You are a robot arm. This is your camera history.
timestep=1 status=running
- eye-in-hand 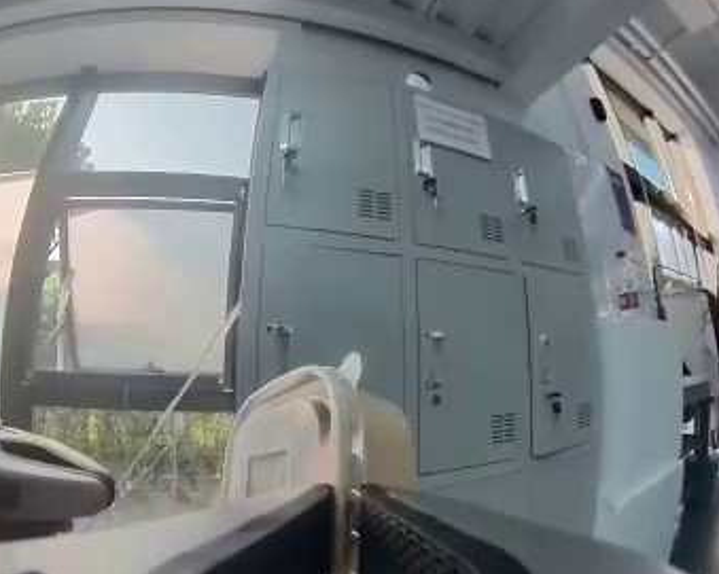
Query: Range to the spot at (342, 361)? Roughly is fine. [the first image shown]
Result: around 542 mm
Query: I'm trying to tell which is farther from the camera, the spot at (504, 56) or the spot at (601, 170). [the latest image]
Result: the spot at (504, 56)
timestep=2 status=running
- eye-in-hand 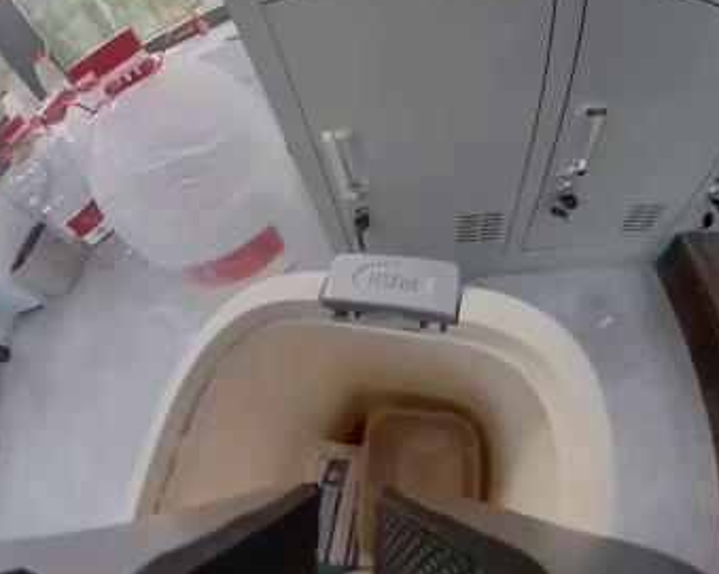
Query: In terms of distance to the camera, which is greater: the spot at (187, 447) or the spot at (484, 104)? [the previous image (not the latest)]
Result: the spot at (484, 104)
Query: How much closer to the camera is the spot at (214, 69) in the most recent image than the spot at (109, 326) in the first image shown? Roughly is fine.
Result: 829 mm
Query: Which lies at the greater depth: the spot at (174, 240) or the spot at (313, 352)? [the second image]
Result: the spot at (174, 240)
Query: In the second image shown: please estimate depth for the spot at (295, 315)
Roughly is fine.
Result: around 167 mm
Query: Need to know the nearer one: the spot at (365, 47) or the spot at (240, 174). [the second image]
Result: the spot at (365, 47)
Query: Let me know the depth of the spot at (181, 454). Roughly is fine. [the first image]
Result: around 1050 mm
